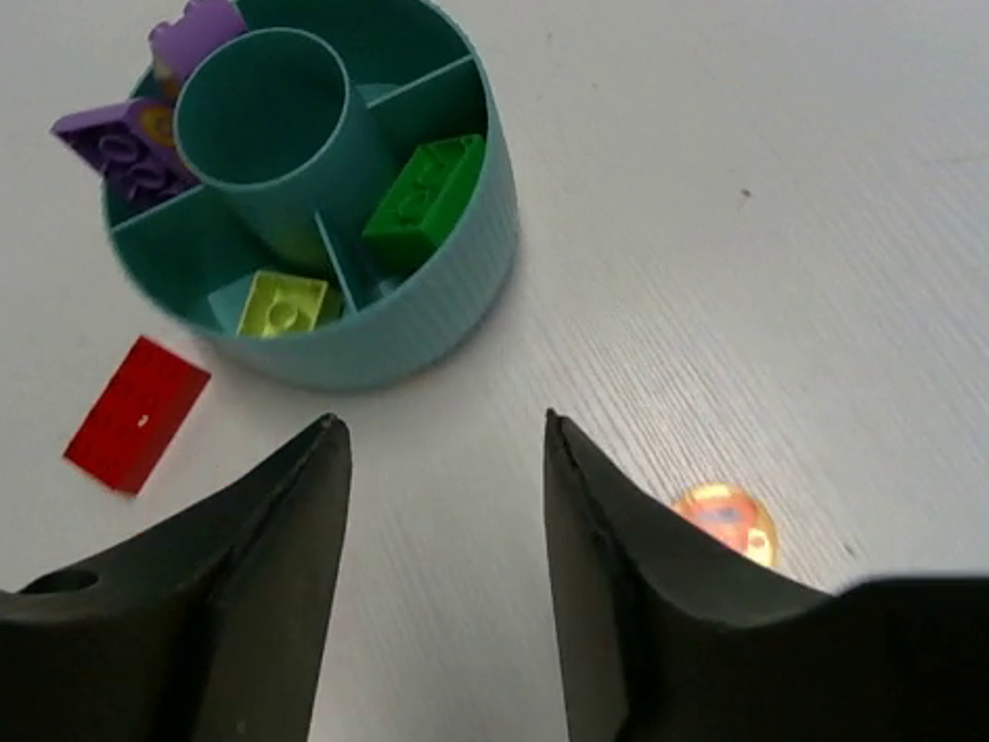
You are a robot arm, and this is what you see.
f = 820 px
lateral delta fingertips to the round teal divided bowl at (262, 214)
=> Best guess: 6.9 cm to the left.
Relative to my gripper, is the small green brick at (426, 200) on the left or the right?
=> Left for the small green brick at (426, 200).
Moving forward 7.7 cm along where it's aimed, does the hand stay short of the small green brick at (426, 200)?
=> Yes.
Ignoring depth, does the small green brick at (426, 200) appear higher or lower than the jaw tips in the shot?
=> The small green brick at (426, 200) is higher in the shot.
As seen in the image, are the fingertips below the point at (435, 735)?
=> No.
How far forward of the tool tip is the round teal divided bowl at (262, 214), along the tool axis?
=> The round teal divided bowl at (262, 214): 12.8 cm.
